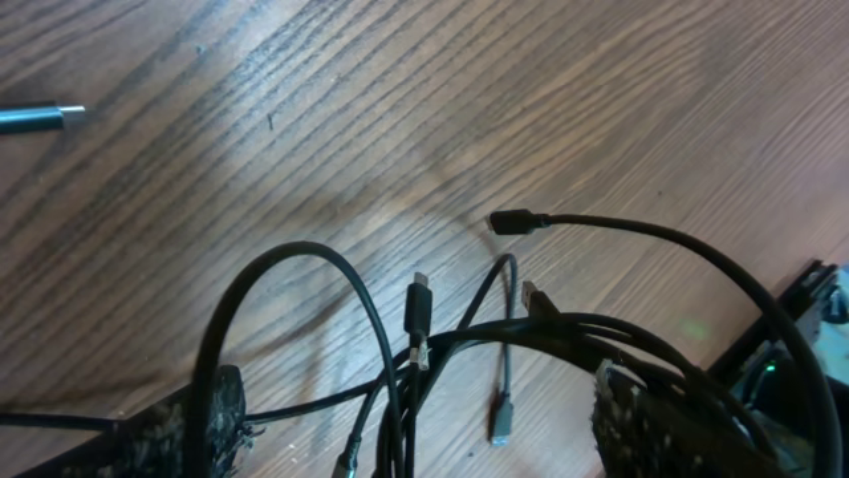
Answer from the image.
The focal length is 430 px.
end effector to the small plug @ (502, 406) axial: 154 mm
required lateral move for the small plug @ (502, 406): right
